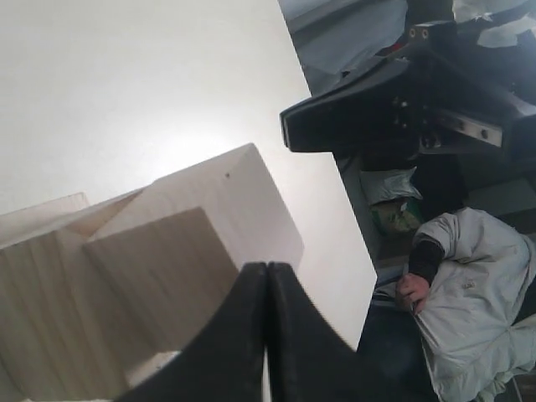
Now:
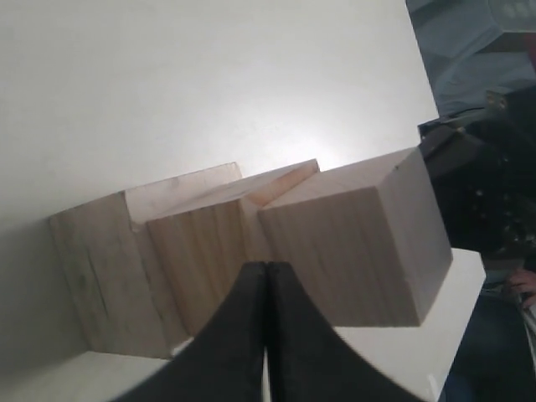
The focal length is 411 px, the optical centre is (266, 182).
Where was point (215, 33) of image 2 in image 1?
[69, 49]
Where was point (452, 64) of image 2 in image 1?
[335, 79]
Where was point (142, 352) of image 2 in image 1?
out of view
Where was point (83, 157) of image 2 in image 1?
out of view
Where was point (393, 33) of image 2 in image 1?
[272, 52]
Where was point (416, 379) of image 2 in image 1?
hidden
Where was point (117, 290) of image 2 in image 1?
out of view
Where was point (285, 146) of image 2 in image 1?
[160, 168]
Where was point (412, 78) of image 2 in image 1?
[293, 94]
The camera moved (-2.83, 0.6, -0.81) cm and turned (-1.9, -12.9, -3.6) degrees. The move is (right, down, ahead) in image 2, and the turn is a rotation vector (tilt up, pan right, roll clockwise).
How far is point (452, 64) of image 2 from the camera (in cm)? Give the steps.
In image 1: (335, 79)
Lens distortion: small
Corrected for the turn = (335, 79) rotated by (1.9, 12.9, 3.6) degrees = (444, 65)
Disparity in x = 444 - 452 = -8 px, too small to triangulate
Estimated depth: about 173.7 cm
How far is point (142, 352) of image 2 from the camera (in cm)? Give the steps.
In image 1: out of view, so can't triangulate
Estimated depth: about 20.2 cm
